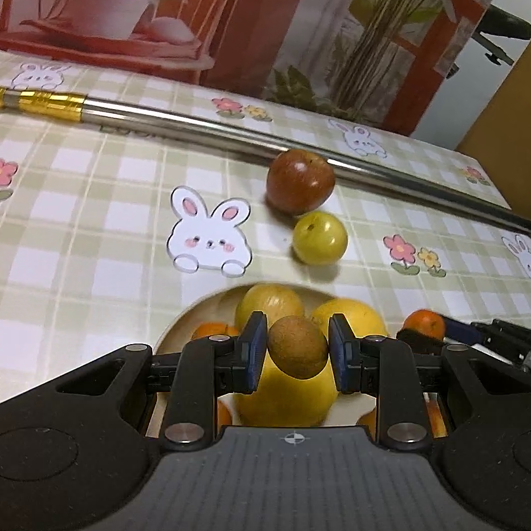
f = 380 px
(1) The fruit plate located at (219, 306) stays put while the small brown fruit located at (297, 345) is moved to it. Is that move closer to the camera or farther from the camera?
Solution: Farther
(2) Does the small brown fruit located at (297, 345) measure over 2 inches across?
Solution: No
